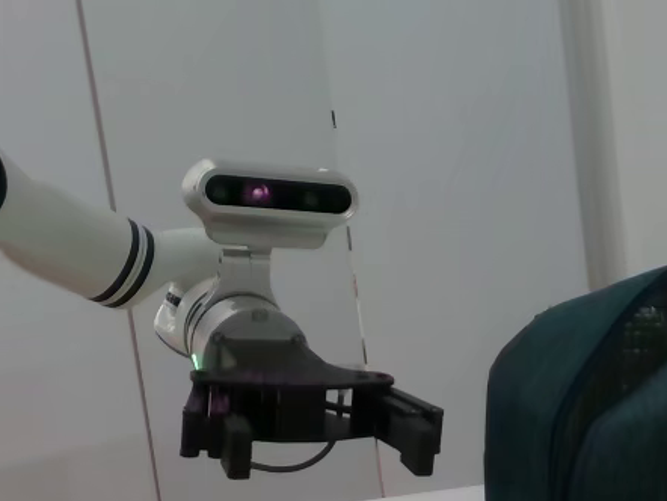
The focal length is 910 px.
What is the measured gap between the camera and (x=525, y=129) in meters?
1.343

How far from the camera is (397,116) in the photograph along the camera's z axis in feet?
4.464

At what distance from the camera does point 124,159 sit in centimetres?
142.9

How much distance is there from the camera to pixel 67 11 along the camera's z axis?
1396 mm

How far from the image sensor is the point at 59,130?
1.418 meters

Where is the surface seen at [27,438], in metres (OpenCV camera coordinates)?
(-0.465, 0.286, 1.401)

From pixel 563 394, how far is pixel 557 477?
0.032m

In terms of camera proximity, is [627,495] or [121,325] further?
[121,325]

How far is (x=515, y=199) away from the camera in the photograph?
135.9 centimetres

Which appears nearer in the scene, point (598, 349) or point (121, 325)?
point (598, 349)

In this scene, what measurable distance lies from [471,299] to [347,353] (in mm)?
221

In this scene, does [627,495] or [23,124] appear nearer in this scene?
[627,495]

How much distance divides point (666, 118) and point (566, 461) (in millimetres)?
765

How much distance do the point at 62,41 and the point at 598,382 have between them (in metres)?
1.225

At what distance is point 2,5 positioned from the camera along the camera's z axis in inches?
54.81

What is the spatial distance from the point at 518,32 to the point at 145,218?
0.630 meters

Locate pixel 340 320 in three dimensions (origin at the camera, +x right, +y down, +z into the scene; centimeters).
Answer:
(1.1, 11.2, 145.7)

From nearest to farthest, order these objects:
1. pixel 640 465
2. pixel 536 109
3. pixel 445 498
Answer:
pixel 640 465, pixel 445 498, pixel 536 109

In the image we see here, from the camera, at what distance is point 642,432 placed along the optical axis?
0.325 meters

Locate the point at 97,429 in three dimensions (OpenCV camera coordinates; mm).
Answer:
(-361, 274, 1402)

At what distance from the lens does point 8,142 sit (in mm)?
1418

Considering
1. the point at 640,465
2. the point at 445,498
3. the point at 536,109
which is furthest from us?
the point at 536,109

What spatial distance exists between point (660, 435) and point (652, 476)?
0.015 m
